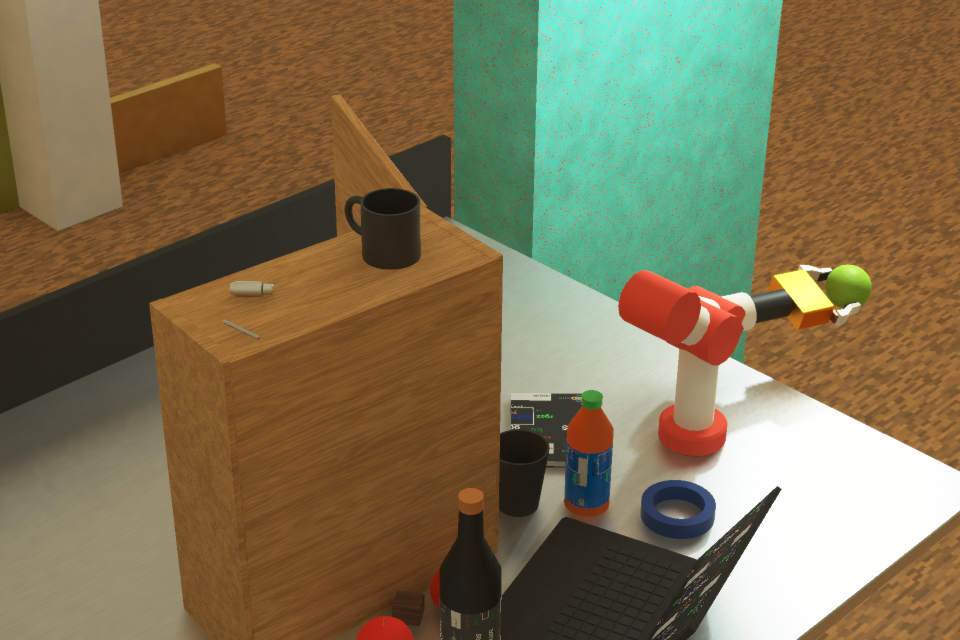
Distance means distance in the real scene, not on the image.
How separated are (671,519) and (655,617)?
0.649 feet

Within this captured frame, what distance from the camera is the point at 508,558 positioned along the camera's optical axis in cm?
231.9

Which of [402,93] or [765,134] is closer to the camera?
[765,134]

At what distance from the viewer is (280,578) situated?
2.065 metres

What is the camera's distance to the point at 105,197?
16.086ft

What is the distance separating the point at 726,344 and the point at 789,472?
22.4 centimetres

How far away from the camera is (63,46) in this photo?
460.0cm

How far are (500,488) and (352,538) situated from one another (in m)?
0.326

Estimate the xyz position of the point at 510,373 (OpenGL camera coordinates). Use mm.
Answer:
(50, -88, -2721)

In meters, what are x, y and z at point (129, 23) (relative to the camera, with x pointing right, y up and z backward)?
(-1.322, 1.119, -6.233)

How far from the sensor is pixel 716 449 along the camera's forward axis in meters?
2.531

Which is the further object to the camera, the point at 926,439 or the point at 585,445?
the point at 926,439

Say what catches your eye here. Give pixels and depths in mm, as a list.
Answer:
- plug [251, 289]: 1976 mm
- mug [388, 227]: 2015 mm

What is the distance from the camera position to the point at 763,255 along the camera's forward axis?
474.1 cm

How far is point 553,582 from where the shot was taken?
2258 mm

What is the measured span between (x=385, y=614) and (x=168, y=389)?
1.474ft

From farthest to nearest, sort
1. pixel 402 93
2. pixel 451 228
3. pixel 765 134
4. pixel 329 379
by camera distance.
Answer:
pixel 402 93 → pixel 765 134 → pixel 451 228 → pixel 329 379

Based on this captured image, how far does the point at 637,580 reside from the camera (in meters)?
2.261
